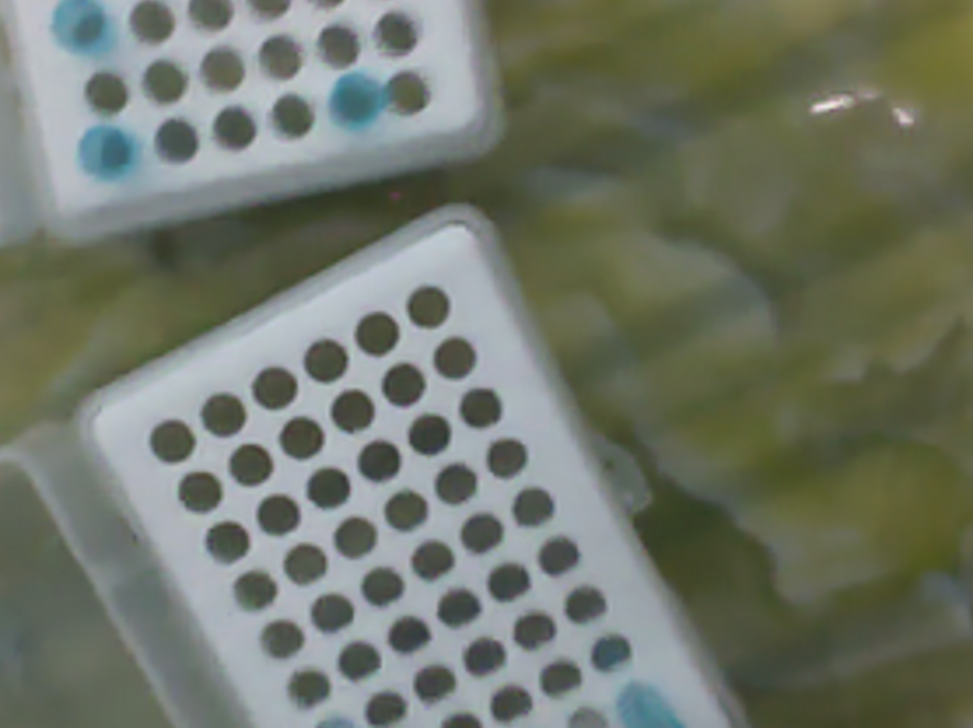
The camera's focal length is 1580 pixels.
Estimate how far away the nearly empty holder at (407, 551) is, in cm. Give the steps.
Physical span: about 8.8 cm
Opposite edges: (227, 672), (607, 477)
Apparent span = sqrt((607 - 227)^2 + (672 - 477)^2) = 427 px
Depth = focal length * physical span / apparent span = 1580 * 8.8 / 427 = 32.6 cm
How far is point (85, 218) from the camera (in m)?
0.315
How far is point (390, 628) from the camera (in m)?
0.319
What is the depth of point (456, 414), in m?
0.315
